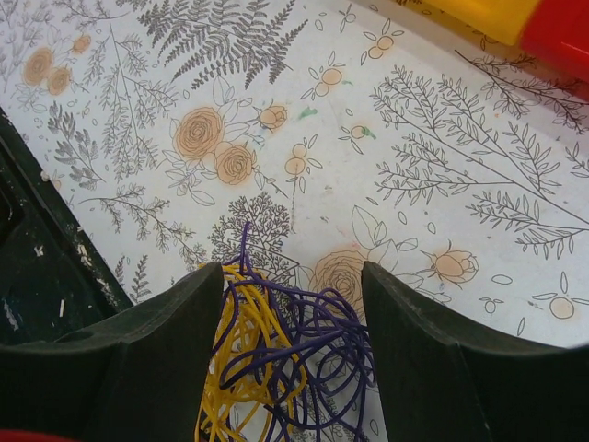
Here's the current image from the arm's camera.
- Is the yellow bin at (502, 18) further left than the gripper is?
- no
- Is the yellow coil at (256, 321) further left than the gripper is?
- yes
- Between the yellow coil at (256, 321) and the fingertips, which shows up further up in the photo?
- the fingertips
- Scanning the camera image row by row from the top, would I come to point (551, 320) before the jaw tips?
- no
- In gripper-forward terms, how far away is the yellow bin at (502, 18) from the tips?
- 93mm
